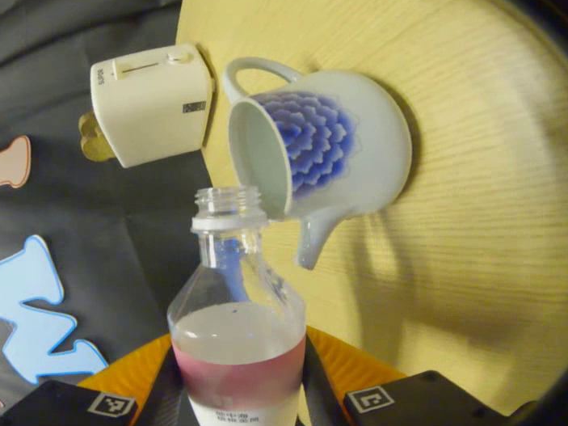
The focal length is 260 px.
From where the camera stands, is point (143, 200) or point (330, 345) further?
point (143, 200)

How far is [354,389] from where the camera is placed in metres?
0.075

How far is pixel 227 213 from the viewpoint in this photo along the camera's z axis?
97 mm

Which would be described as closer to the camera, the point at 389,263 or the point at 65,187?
the point at 389,263

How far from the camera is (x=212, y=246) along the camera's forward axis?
96mm

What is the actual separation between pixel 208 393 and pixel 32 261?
49.5cm

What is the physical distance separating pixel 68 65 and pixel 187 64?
0.443 meters

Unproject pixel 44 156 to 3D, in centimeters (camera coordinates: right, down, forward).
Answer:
(-47.4, -14.3, 34.4)

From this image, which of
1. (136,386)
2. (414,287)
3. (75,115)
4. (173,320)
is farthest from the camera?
(75,115)

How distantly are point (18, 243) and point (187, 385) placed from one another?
0.521m

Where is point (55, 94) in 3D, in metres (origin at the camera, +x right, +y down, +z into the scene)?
(-0.498, -0.329, 0.356)

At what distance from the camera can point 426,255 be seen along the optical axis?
13.5 cm

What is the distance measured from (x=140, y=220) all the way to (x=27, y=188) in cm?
27.5

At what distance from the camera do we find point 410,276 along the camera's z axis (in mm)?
149

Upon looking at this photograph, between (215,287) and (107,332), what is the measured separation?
1.524 ft

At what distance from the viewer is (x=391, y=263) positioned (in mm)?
162

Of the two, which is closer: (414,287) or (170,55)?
(414,287)

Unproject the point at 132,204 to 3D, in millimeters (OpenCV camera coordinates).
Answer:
(-274, -21, 411)

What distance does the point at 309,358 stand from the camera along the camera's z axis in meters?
0.104

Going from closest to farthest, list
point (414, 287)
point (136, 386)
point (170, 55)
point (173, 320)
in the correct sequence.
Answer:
point (136, 386), point (173, 320), point (414, 287), point (170, 55)

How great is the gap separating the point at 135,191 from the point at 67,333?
14.18 inches

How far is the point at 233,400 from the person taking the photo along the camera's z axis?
79 mm

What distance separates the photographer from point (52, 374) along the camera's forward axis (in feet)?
0.899
